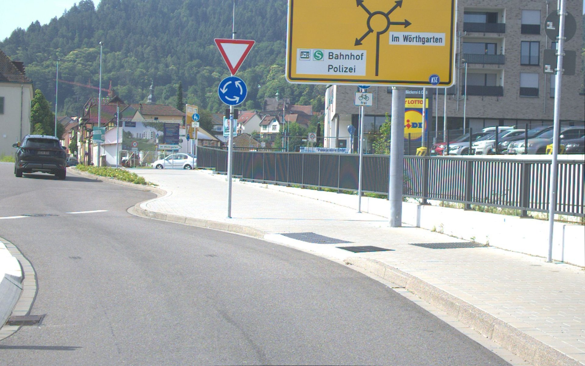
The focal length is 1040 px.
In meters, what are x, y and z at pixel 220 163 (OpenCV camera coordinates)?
(-3.55, -0.77, 52.77)

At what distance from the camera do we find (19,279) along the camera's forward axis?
37.9 feet

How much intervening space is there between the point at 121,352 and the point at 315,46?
12178mm

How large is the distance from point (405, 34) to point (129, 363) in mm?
12798

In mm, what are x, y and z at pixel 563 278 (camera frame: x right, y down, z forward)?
(3060, 1099, 11720)

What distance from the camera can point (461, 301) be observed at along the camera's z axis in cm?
967

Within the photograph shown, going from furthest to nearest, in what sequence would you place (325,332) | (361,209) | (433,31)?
(361,209)
(433,31)
(325,332)

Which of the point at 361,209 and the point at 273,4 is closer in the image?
the point at 273,4

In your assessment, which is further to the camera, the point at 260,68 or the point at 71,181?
the point at 71,181

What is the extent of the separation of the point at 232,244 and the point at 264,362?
29.9 ft

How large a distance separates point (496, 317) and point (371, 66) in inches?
431

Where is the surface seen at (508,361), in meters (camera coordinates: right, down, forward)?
(1.61, 1.34, 7.71)

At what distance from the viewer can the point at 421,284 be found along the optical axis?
11048 millimetres

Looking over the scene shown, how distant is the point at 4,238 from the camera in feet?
52.3

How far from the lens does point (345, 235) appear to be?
57.5 ft

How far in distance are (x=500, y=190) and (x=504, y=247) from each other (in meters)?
1.04

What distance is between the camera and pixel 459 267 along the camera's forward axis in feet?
40.8

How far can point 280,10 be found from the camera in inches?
762

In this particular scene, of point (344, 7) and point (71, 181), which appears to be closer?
point (344, 7)

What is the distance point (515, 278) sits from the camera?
37.4 ft

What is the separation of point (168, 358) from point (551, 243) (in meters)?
7.51

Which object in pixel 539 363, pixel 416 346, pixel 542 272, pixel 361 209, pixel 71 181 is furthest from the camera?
pixel 71 181

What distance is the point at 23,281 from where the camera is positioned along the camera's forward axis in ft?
37.8
